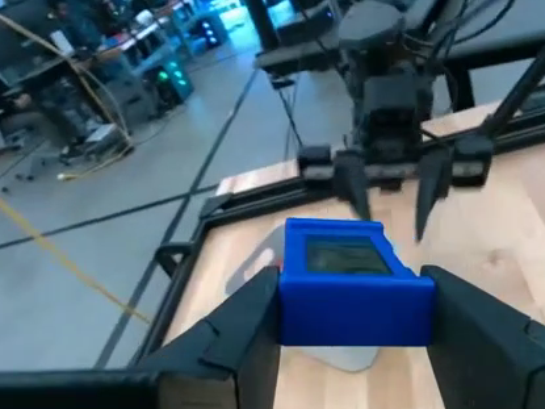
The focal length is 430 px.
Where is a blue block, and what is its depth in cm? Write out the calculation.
Location: (356, 286)
Edge pixels: (279, 281), (434, 283)
Size in the image = √((434 - 279)² + (283 - 281)²) = 155 px
Actual size ≈ 3.4 cm
Distance = focal length × actual size / size in the image = 430 × 3.4 / 155 = 9.4 cm
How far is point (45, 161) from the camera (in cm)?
495.5
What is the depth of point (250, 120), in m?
3.77
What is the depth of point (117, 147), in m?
4.44
